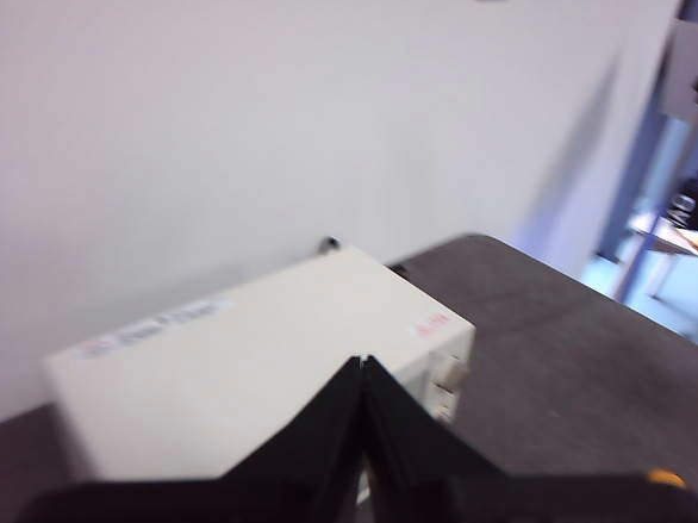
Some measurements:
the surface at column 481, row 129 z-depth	104 centimetres
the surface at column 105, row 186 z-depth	64 centimetres
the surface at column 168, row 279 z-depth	75 centimetres
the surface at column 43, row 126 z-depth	57 centimetres
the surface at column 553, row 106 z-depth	117 centimetres
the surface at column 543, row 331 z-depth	89 centimetres
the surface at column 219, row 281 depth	81 centimetres
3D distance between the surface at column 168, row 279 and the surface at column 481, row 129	65 centimetres
